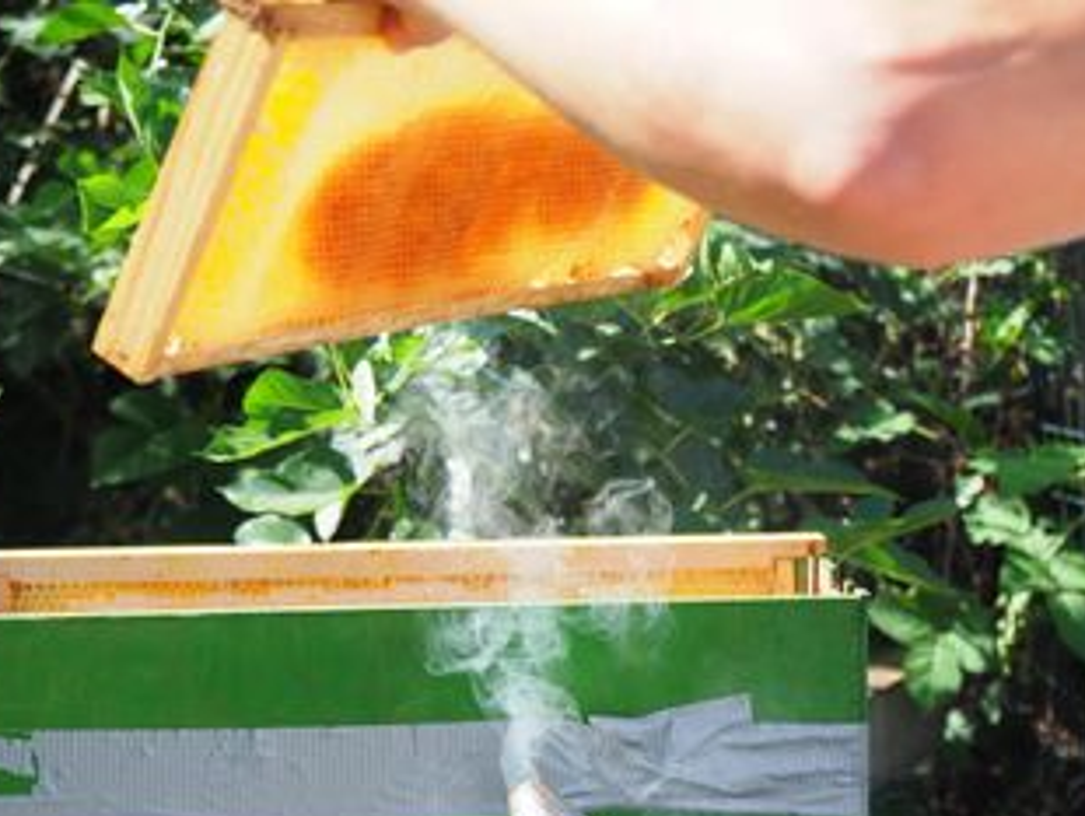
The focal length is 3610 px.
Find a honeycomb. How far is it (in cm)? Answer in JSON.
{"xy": [400, 204], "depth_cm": 164.1}
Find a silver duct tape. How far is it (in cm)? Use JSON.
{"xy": [407, 775], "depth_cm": 181.0}
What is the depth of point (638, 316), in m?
2.238
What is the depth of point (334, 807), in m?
1.809
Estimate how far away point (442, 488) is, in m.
2.336
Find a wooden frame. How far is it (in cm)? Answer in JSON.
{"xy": [390, 576], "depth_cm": 195.1}
